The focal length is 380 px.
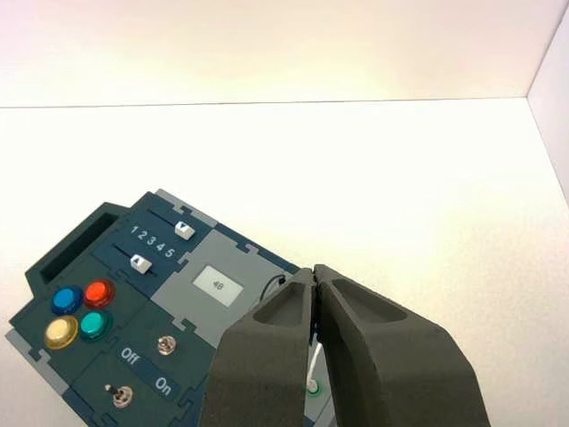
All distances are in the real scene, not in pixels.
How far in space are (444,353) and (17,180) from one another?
74.6 centimetres

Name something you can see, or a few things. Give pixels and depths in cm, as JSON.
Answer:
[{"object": "round buttons", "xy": [98, 294], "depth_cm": 38.3}, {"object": "bottom slider", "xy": [141, 265], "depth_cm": 39.3}]

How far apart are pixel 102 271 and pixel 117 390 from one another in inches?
5.09

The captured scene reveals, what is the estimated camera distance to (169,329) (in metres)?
0.361

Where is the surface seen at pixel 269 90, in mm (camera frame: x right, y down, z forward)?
(-25, -215, 659)

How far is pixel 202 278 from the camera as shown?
38.9 cm

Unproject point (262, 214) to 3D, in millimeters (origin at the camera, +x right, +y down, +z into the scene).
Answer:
(-30, 2, 535)

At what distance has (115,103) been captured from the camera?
2.373ft

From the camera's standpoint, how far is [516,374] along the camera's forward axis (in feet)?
1.243

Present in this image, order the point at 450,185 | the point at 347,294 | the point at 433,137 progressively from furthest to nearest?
1. the point at 433,137
2. the point at 450,185
3. the point at 347,294

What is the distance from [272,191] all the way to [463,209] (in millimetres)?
264

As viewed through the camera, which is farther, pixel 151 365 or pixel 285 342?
pixel 151 365

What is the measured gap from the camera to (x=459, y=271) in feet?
1.479

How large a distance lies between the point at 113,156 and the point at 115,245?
274 millimetres

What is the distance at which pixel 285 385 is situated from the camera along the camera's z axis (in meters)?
0.069

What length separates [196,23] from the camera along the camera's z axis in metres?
0.579

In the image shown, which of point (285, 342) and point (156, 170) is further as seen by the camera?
point (156, 170)

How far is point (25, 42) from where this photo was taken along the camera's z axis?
0.640 m
